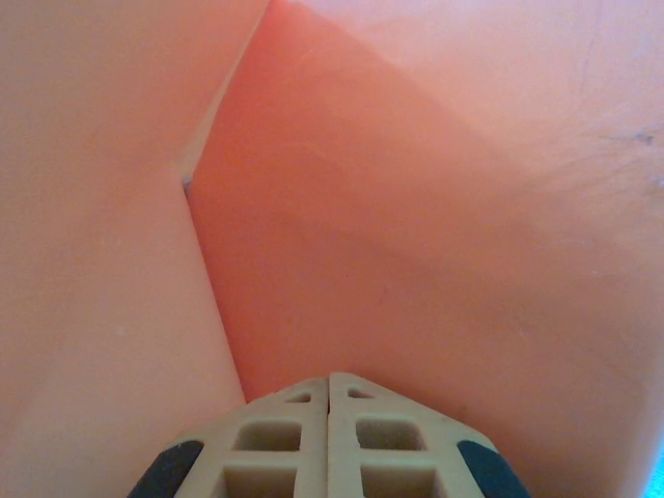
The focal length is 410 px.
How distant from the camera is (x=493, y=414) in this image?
7.8 cm

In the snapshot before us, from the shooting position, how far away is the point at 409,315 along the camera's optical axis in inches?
3.54

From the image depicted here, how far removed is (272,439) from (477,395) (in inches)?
1.59

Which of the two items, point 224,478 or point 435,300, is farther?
point 435,300

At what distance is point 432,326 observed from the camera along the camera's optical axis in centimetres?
8.6

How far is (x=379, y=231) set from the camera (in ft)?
0.311

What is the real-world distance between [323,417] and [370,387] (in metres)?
0.015

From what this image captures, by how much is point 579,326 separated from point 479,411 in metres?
0.025

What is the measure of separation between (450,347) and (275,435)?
0.039 metres

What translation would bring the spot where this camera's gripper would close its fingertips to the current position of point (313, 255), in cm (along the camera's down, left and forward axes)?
(-3.1, 0.5, 1.4)

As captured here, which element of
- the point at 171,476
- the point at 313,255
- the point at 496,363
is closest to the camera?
the point at 171,476

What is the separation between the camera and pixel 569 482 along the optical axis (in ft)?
0.231

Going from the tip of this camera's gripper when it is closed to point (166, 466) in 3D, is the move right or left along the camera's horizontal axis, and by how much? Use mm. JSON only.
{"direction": "left", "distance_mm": 24}

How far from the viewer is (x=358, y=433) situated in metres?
0.072

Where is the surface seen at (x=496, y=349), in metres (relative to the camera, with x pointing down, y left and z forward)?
(0.019, -0.032, 0.077)

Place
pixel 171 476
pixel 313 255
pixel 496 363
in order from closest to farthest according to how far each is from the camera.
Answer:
pixel 171 476
pixel 496 363
pixel 313 255

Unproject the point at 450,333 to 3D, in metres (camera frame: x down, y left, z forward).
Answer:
(0.018, -0.025, 0.084)

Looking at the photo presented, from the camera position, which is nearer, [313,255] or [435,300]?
[435,300]

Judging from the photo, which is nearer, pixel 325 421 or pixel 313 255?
pixel 325 421

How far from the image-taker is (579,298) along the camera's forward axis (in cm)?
6.8

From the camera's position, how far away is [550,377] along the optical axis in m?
0.071

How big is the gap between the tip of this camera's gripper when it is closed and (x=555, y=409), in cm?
4.5

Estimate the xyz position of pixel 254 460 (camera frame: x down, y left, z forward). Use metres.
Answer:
(0.032, 0.011, 0.060)

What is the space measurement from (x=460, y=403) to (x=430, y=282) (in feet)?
0.082

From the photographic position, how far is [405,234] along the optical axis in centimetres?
9.0
